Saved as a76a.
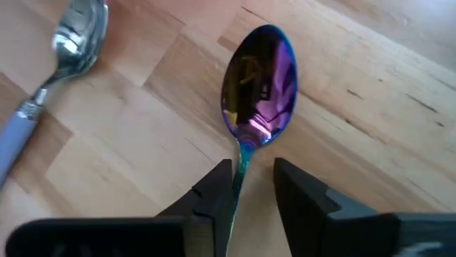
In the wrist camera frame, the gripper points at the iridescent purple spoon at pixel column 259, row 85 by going up.
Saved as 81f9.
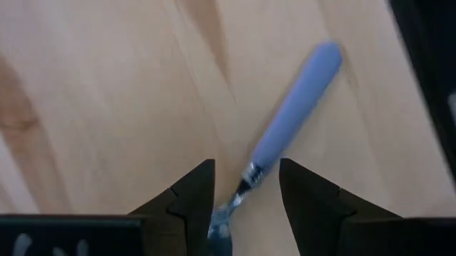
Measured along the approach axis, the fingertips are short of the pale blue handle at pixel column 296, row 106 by 3 cm.
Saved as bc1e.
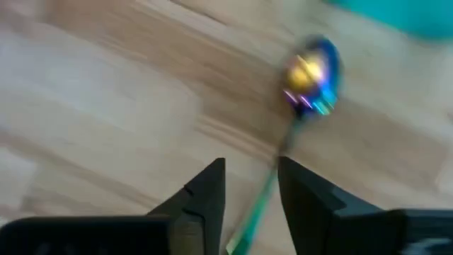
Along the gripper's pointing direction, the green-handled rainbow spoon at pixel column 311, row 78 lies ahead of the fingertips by 5 cm.
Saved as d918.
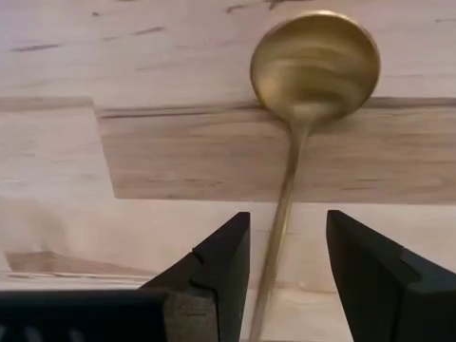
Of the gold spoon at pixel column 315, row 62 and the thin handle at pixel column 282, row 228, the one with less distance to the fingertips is the thin handle.
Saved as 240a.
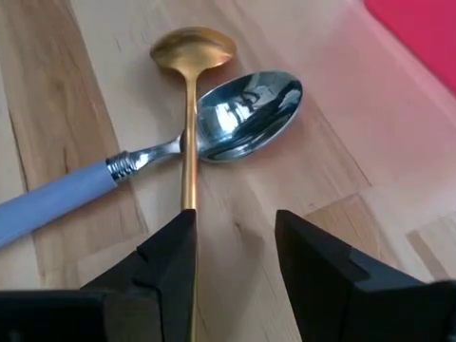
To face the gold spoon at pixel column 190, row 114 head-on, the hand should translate 2 cm to the left and 3 cm up.
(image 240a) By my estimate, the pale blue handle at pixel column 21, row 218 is 12 cm from the camera.
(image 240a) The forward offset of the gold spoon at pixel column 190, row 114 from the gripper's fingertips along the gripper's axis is 3 cm.
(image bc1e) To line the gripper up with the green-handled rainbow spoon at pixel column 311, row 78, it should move 4 cm to the right and 3 cm up.
